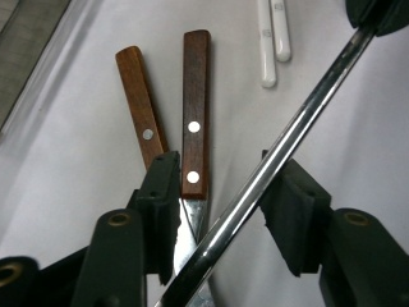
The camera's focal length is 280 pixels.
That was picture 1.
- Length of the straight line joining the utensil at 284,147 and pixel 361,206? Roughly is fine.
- 3 inches.
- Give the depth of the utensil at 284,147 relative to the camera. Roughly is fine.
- 3 inches.
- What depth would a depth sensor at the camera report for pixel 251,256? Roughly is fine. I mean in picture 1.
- 5 inches.
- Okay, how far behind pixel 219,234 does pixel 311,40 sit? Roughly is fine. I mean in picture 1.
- 3 inches.
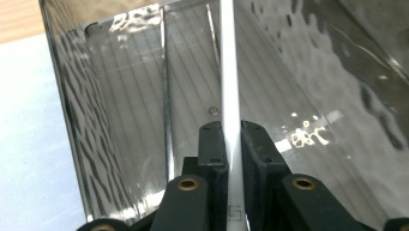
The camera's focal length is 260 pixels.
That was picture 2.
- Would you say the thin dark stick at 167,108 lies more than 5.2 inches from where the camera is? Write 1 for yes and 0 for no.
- 1
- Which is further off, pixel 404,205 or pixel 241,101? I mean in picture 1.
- Pixel 241,101.
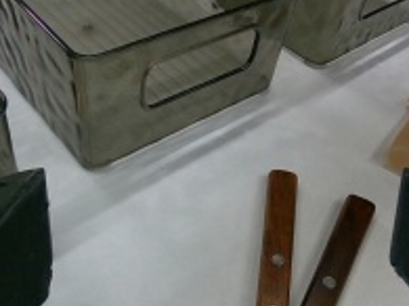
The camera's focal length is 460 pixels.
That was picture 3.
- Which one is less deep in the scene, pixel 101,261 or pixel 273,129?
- Pixel 101,261.
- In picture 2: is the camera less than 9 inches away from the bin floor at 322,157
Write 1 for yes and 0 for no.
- 1
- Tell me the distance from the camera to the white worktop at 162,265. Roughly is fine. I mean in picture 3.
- 9 inches.
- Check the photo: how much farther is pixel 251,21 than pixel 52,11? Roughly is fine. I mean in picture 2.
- 3 inches.
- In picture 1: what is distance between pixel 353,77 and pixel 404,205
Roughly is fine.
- 3 inches.
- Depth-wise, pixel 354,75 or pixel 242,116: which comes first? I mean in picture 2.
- Pixel 354,75.
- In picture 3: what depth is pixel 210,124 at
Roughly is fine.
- 12 inches.
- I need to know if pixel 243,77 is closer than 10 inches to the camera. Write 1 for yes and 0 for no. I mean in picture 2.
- 1
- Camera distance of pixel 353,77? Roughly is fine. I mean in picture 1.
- 6 inches.
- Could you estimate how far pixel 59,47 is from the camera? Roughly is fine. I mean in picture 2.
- 6 inches.
